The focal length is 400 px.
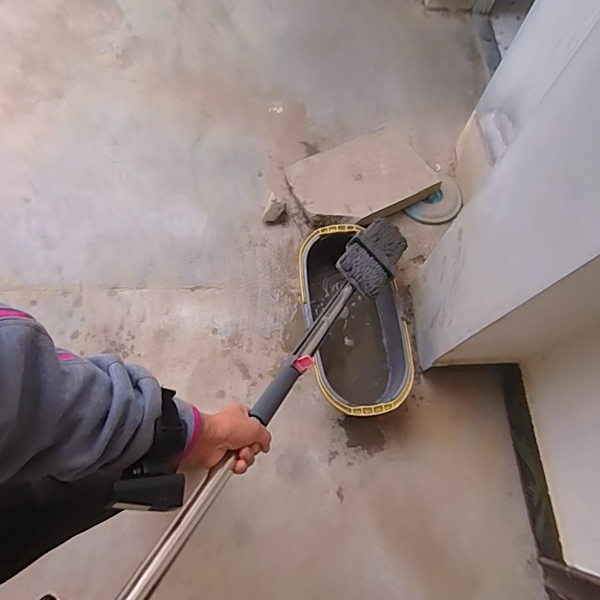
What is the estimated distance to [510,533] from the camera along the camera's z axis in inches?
42.48

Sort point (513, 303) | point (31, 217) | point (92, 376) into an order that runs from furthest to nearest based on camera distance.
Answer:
point (31, 217), point (513, 303), point (92, 376)

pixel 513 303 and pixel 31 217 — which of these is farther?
pixel 31 217

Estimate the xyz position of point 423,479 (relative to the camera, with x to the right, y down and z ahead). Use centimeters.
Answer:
(33.6, 49.0, 110.0)

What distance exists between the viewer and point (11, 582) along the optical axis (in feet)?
3.06

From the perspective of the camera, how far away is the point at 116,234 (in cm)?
135.5

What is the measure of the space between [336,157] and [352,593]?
134.3cm

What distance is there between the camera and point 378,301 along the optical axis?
3.897 feet

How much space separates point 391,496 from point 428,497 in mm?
100

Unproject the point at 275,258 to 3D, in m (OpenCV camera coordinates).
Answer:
(-0.082, -0.139, 1.347)

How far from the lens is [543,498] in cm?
104.8

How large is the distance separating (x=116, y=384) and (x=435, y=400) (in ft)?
3.34

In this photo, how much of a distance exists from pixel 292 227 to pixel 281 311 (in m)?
0.31

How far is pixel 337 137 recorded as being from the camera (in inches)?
60.01

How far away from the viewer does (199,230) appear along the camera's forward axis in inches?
53.31

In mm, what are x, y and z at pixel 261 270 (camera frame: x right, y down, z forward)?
(-126, -98, 1322)

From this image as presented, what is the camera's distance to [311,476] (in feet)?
3.63

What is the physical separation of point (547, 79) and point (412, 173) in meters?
0.44

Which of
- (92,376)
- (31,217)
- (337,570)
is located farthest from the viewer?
(31,217)

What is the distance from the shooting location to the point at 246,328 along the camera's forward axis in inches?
49.32

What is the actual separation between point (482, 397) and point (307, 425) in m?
0.50

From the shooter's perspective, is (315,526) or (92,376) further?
(315,526)

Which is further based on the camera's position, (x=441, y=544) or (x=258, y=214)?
(x=258, y=214)
